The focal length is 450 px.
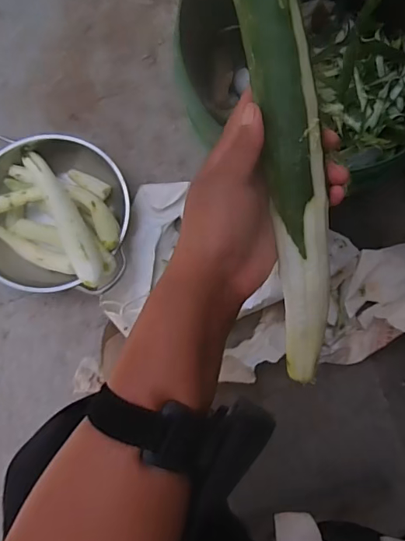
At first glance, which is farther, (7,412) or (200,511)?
(7,412)

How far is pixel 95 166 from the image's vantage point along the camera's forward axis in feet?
2.65

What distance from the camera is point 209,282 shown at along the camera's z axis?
0.28 m

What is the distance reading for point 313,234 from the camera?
0.950 feet

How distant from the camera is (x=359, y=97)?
0.53 m

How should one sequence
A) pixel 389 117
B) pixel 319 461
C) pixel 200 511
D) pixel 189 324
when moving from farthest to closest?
pixel 319 461 → pixel 389 117 → pixel 200 511 → pixel 189 324

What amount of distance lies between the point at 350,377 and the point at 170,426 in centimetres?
52.3

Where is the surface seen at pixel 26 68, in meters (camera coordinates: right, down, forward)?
(-0.297, -0.352, 0.822)

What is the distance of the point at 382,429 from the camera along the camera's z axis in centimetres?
70.8

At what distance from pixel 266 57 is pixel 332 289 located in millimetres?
495

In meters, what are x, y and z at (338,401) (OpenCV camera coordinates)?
(0.227, 0.213, 0.730)

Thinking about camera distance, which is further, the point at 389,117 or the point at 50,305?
the point at 50,305

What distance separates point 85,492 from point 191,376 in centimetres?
8.3

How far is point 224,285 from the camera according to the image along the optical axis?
0.924 feet

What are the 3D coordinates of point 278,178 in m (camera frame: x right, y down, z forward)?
(0.051, -0.059, 0.284)

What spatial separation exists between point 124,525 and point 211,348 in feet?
0.34

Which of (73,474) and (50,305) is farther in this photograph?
(50,305)

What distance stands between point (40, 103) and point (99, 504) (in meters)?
0.72

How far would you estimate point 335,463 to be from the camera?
0.73 metres

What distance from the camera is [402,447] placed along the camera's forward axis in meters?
0.70

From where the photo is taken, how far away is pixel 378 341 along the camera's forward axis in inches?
26.78

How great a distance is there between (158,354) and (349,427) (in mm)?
559

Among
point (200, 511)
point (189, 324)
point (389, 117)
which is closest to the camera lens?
point (189, 324)
